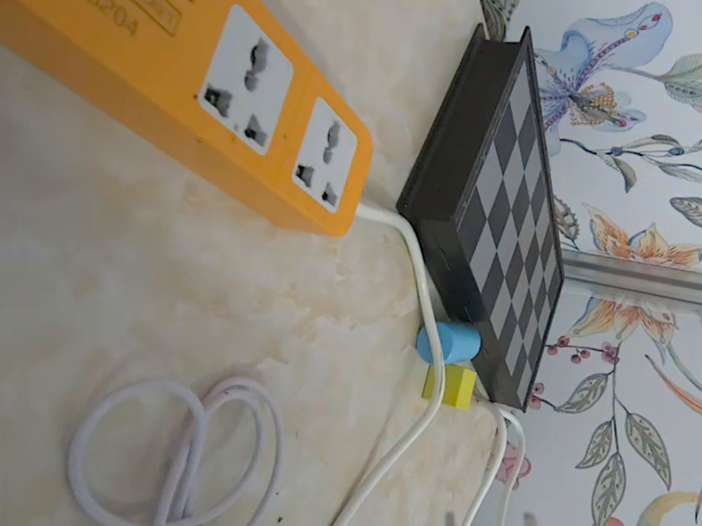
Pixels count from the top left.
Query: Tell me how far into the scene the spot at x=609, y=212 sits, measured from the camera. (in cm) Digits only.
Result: 65.3
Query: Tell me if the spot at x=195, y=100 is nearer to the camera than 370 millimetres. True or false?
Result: true
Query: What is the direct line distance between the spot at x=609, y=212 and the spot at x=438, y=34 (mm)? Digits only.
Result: 370
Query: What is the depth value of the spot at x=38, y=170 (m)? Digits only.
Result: 0.195
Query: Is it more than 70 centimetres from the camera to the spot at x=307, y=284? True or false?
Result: false
